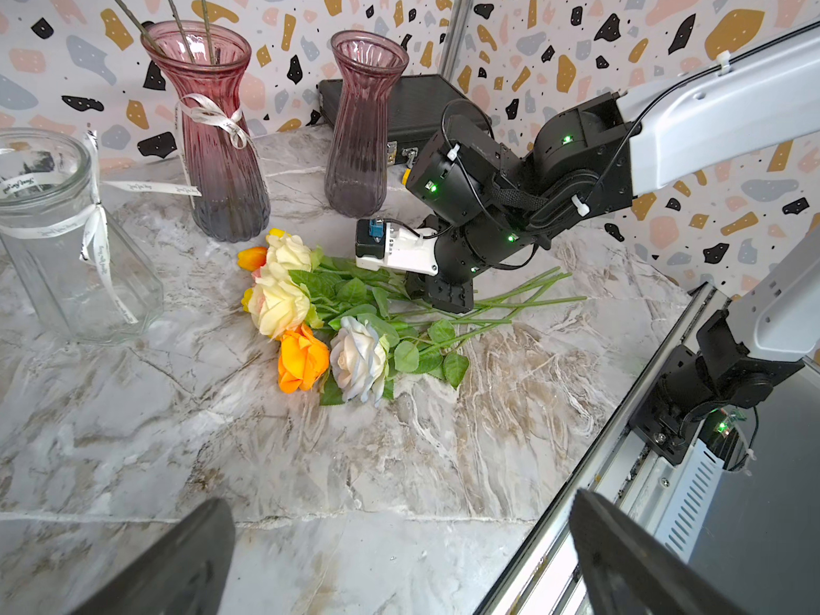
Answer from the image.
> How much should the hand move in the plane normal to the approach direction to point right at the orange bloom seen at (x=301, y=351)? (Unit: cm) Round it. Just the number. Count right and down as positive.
(-11, 12)
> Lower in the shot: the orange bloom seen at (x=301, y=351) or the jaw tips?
the jaw tips
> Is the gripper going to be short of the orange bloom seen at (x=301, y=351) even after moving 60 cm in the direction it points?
no
